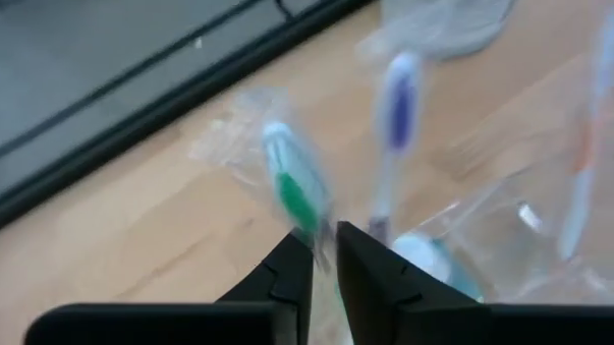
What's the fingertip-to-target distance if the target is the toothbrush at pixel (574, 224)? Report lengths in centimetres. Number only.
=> 20.7
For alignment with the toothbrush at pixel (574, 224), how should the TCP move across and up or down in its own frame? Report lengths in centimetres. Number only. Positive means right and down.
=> (17.7, 4.9)
